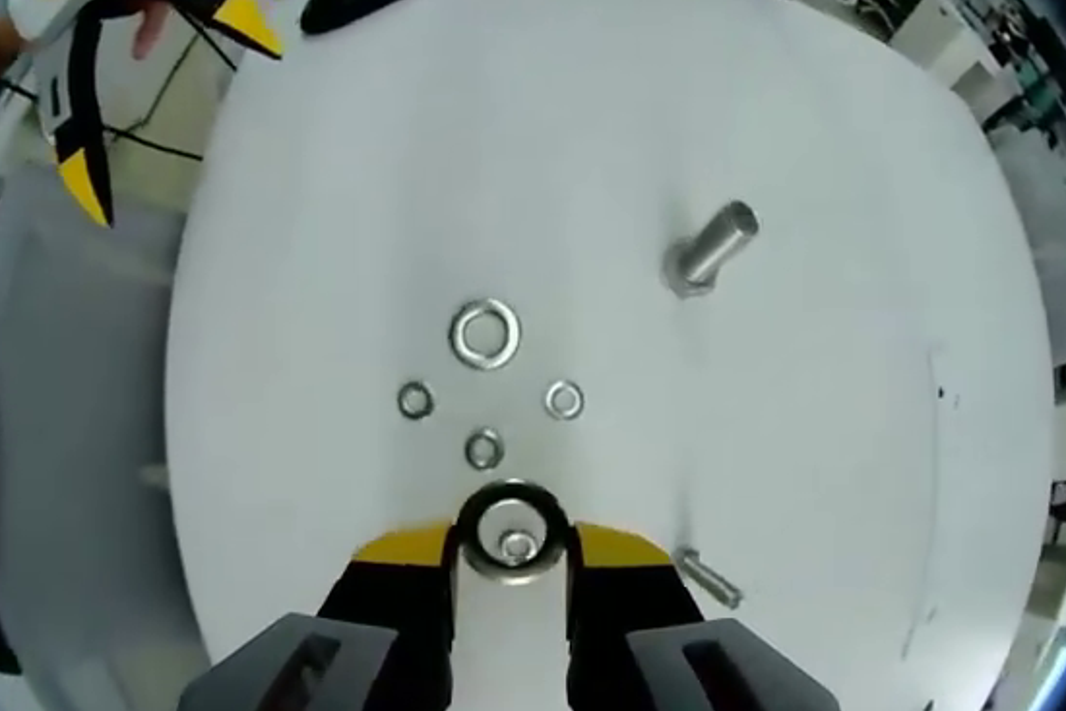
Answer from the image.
width of the washer seen at (479, 309)? Answer in a sentence. The washer seen at (479, 309) is roughly 3.5 cm across.
I want to know how far the washer seen at (479, 309) is from the camera. Answer in a sentence. Looking through the camera, the washer seen at (479, 309) is about 20.9 cm away.
